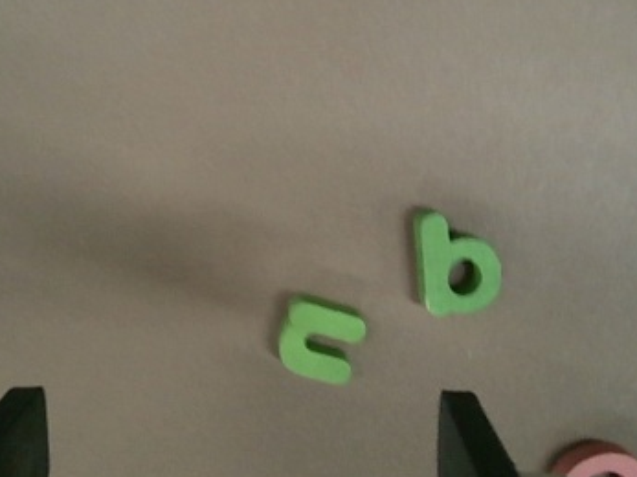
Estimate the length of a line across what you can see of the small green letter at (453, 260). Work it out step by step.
Actual size ≈ 2.5 cm
Endpoints: (418, 264), (499, 257)
Apparent size = √((499 - 418)² + (264 - 257)²) = 81 px
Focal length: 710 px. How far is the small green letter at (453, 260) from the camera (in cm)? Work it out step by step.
Distance = focal length × actual size / apparent size = 710 × 2.5 / 81 = 21.9 cm
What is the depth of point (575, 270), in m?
0.226
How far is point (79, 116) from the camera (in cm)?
20.8
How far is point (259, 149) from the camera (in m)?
0.213
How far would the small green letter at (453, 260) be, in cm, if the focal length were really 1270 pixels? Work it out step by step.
Distance = focal length × actual size / apparent size = 1270 × 2.5 / 81 = 39.2 cm
